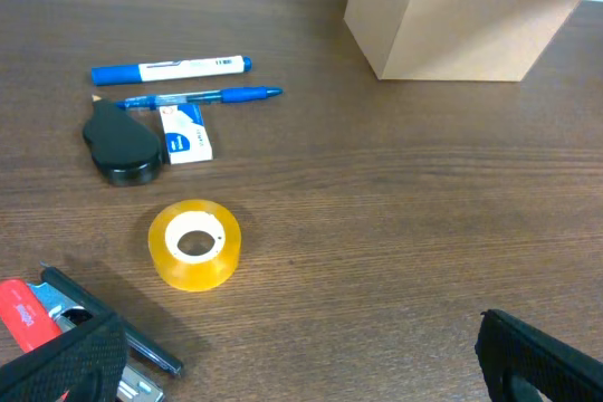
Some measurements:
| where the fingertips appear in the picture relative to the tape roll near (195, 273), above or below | below |
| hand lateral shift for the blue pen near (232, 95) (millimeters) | left: 65 |
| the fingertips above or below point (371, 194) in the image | below |
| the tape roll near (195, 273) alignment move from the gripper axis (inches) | left: 2.5, then down: 2.2 |
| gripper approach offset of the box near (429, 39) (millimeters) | 324 |
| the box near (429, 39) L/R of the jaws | right |
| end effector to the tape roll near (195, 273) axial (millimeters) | 97 |
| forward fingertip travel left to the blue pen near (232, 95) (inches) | 10.1 |
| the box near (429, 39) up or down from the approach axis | up |
